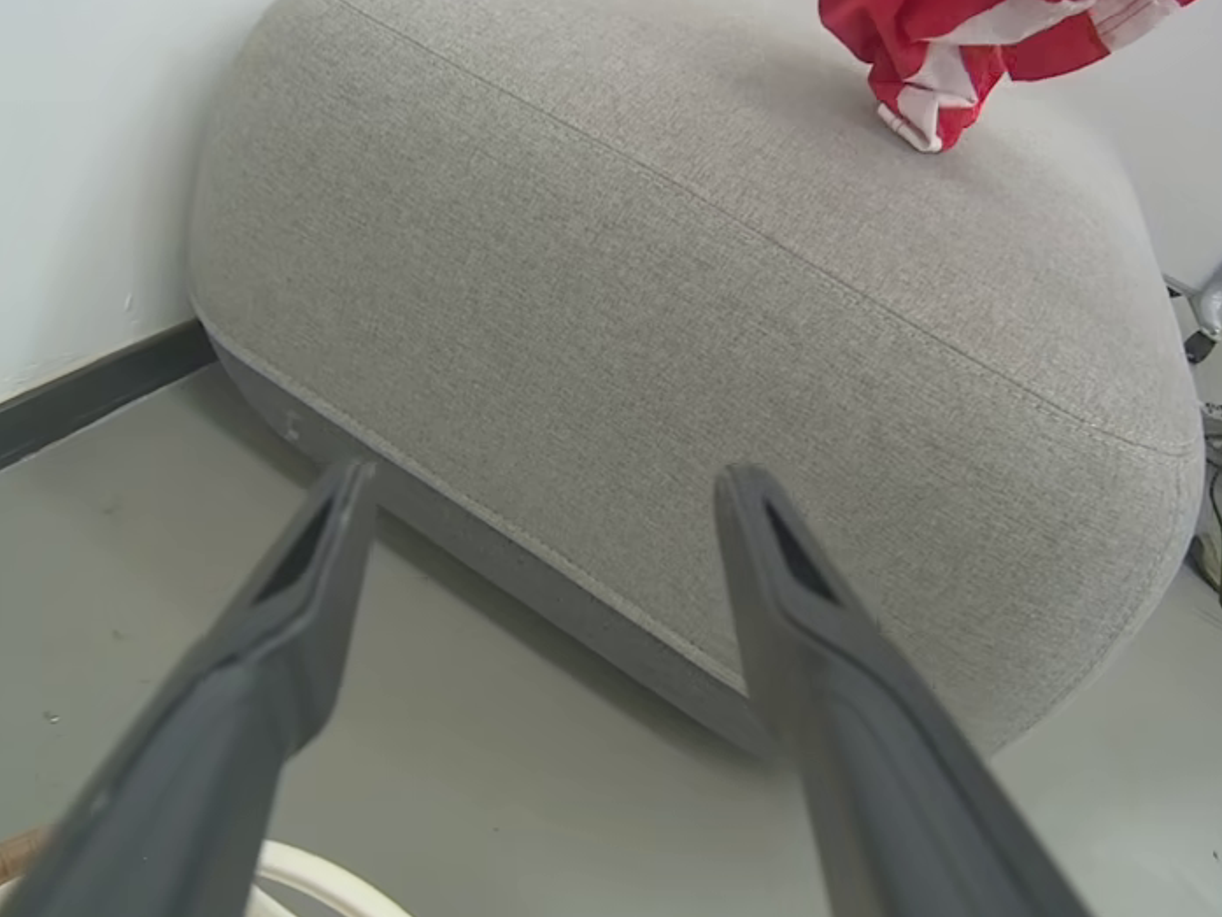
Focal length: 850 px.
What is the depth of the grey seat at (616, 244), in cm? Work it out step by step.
True size ≈ 52.6 cm
Opposite edges: (265, 17), (1157, 594)
Size in pixels = √((1157 − 265)² + (594 − 17)²) = 1062 px
Distance = focal length × true size / size in pixels = 850 × 52.6 / 1062 = 42.1 cm
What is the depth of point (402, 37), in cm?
41.9
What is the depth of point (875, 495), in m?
0.390
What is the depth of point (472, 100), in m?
0.409
